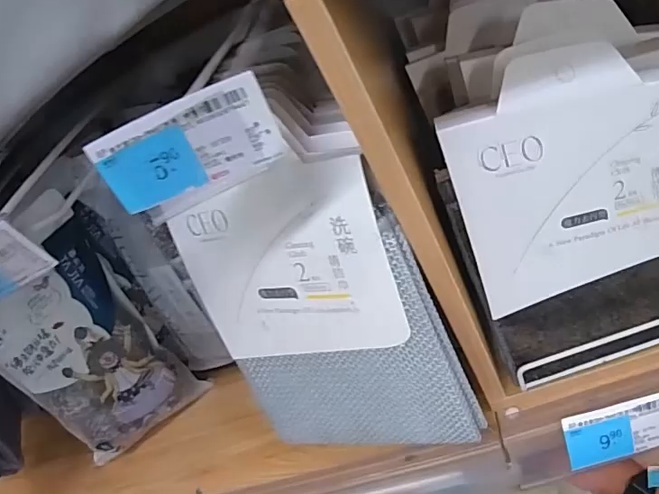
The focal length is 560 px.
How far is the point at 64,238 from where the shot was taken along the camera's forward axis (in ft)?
1.305

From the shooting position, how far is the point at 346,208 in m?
0.258

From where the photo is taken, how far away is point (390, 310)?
10.75 inches

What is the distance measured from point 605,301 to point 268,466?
0.889 ft

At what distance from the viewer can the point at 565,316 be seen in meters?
0.313

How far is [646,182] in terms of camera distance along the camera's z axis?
0.265m

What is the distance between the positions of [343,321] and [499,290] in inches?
3.63

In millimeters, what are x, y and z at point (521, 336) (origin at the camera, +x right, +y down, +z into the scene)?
(117, 53, 321)

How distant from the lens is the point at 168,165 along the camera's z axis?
0.226m

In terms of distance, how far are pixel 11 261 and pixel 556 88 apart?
0.932 feet

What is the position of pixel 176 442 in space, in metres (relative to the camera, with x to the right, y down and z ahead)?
(-0.144, 0.168, 0.467)

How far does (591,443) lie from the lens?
305mm

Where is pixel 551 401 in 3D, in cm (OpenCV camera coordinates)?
(14.5, 10.0, 33.2)

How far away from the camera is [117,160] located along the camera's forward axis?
224mm

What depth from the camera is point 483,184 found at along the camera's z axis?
10.90 inches
